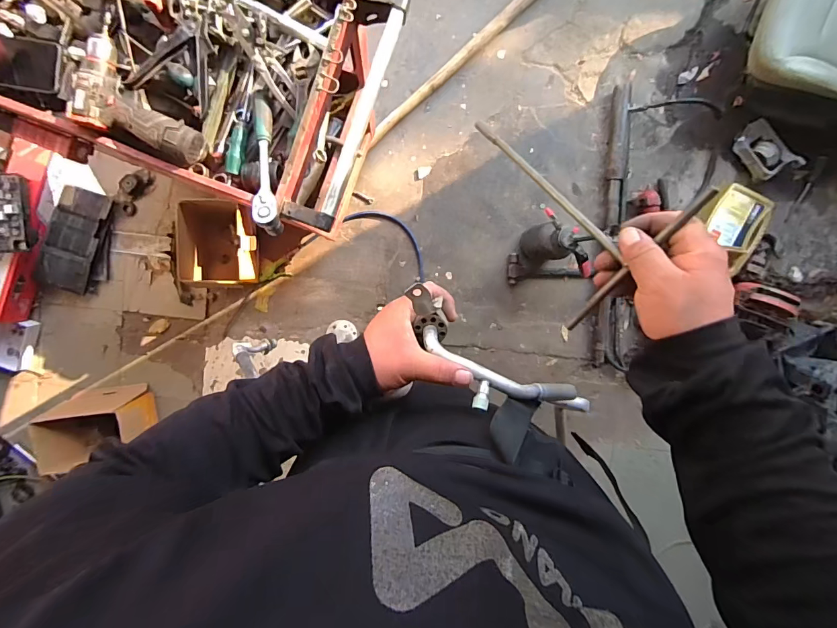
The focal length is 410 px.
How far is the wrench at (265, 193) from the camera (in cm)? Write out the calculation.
Edge pixels: (255, 94), (268, 234)
Physical span across the view ≈ 23.2 cm
Apparent span = √((268 - 255)² + (234 - 94)²) = 141 px
Distance from the camera = focal length × physical span / apparent span = 410 × 23.2 / 141 = 67.5 cm
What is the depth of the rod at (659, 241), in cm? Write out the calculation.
Edge pixels: (561, 335), (714, 188)
Physical span across the view ≈ 20.7 cm
Apparent span = √((714 - 561)² + (335 - 188)²) = 212 px
Distance from the camera = focal length × physical span / apparent span = 410 × 20.7 / 212 = 40.0 cm
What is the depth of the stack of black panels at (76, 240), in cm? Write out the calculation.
Edge pixels: (90, 190), (60, 290)
Physical span across the view ≈ 36.3 cm
Apparent span = √((90 - 60)² + (290 - 190)²) = 104 px
Distance from the camera = focal length × physical span / apparent span = 410 × 36.3 / 104 = 143.1 cm
